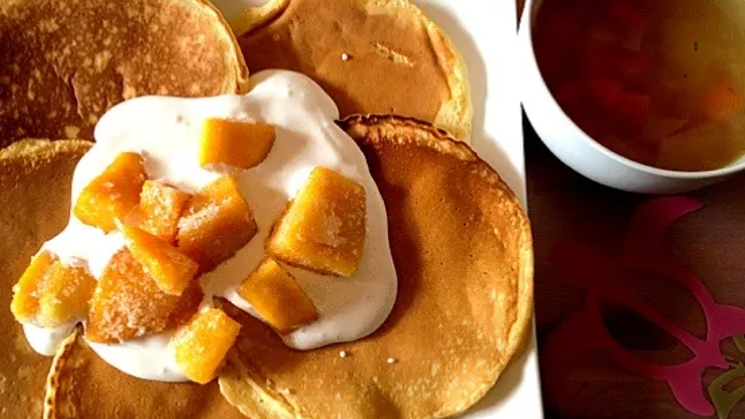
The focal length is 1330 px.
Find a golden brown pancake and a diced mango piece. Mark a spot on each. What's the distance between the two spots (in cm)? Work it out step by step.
Golden brown pancake: at (429, 310), depth ≈ 51.5 cm
Diced mango piece: at (322, 225), depth ≈ 49.0 cm
Difference in the image plane ≈ 5.2 cm
Depth difference = 51.5 - 49.0 = 2.5 cm
Distance = √(difference in the image plane² + depth difference²) = √(5.2² + 2.5²) = 5.8 cm
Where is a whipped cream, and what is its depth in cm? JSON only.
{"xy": [262, 194], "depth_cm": 50.5}
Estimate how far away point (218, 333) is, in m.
0.48
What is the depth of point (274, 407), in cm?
50.0
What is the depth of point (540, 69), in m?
0.53
